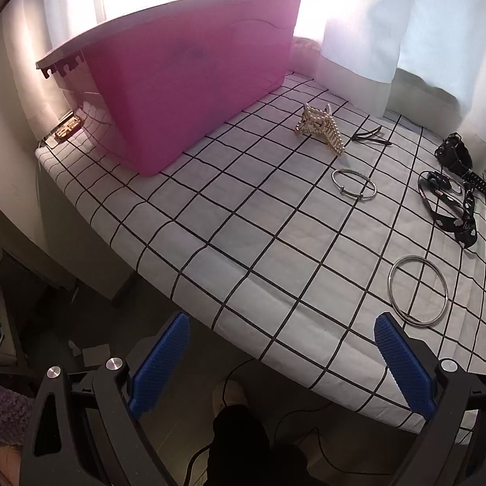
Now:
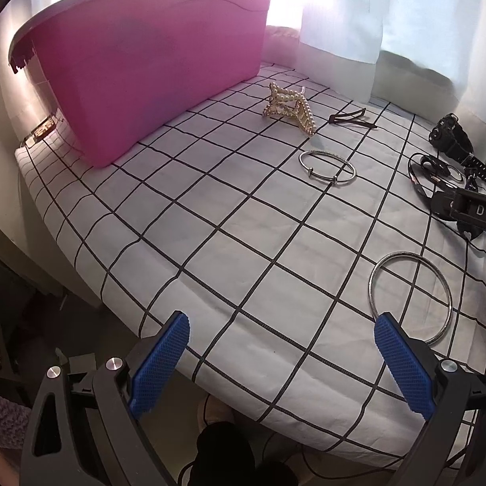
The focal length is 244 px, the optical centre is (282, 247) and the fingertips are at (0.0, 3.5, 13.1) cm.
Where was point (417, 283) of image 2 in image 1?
[422, 279]
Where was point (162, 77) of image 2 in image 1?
[208, 94]
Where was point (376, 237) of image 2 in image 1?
[393, 243]
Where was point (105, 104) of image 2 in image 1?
[159, 119]
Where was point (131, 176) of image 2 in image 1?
[184, 186]
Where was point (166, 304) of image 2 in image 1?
[240, 298]
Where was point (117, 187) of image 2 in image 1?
[172, 196]
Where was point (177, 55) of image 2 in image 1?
[221, 73]
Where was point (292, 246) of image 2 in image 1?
[333, 251]
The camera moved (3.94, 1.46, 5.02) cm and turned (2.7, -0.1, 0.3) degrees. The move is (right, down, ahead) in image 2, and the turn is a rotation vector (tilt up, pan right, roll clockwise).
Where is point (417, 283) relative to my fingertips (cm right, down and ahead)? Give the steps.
In image 1: (422, 279)
Lens distortion: too large to triangulate
Estimated depth ~ 15.8 cm
Right of the camera ~ 9.9 cm
Down from the camera ~ 2.6 cm
Offset = (right, down, depth) - fingertips = (9.9, 2.6, 15.8) - (0.0, 3.5, 13.1) = (9.9, -0.9, 2.7) cm
Would closing now pinch that exact spot? no
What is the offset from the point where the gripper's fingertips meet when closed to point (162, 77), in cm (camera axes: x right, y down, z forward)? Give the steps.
In image 1: (208, 94)
Lens distortion: too large to triangulate
Estimated depth ~ 18.5 cm
Right of the camera ~ -12.4 cm
Down from the camera ~ -17.6 cm
Offset = (right, down, depth) - fingertips = (-12.4, -17.6, 18.5) - (0.0, 3.5, 13.1) = (-12.4, -21.1, 5.4) cm
Would closing now pinch that exact spot? no
